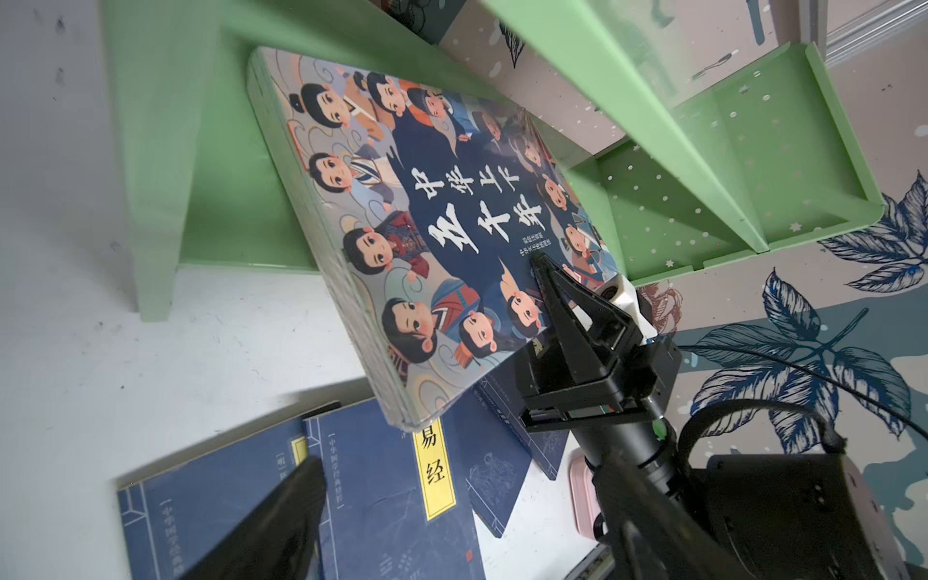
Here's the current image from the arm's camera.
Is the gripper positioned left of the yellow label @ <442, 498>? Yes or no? No.
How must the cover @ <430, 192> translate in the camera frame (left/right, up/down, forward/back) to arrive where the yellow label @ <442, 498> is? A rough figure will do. 0.00 m to the right, 0.23 m down, 0.11 m forward.
